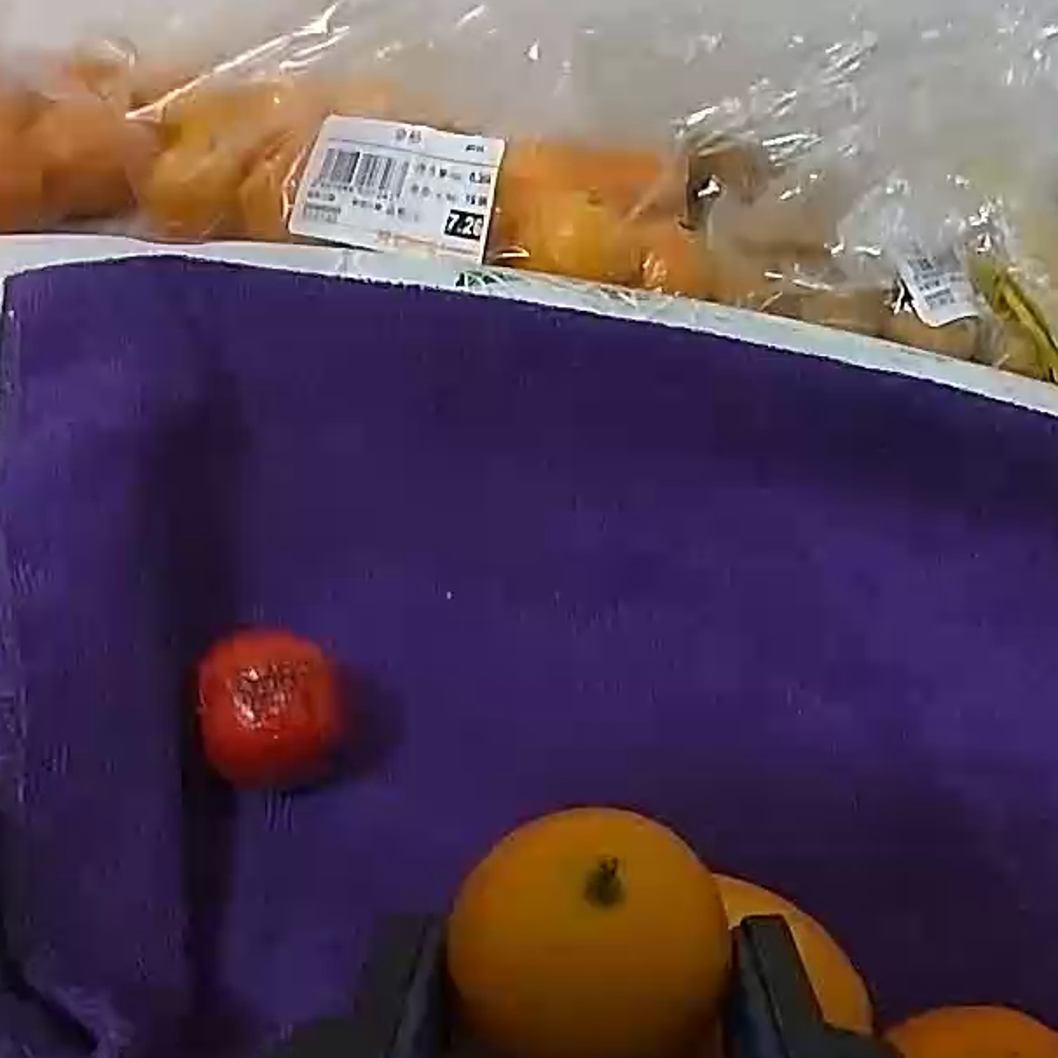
<question>Printing this photo line by line beginning at the top, would the red fruit @ (x=266, y=700) start printing later than the orange @ (x=585, y=938)?</question>
<answer>No.</answer>
<question>Scrolling through this picture from its lower end, which of the orange @ (x=585, y=938) or the red fruit @ (x=266, y=700) do you come across first?</question>
<answer>The orange.</answer>
<question>From the viewpoint of someone standing in front of the camera but facing away from the lens, on which side, left or right, does the red fruit @ (x=266, y=700) sit relative to the orange @ (x=585, y=938)?</question>
<answer>Left.</answer>
<question>Which of the orange @ (x=585, y=938) or the red fruit @ (x=266, y=700) could be slid right, as the camera sees it, without getting any closer to the other?</question>
<answer>The orange.</answer>
<question>Judging sizes from this photo as if everything were the same distance away, would you overestimate or underestimate the size of the orange @ (x=585, y=938) relative to the red fruit @ (x=266, y=700)?</question>
<answer>Overestimate.</answer>
<question>Would the purple towel @ (x=760, y=599) be on the right or left hand side of a person looking over the camera's shoulder?</question>
<answer>Right.</answer>
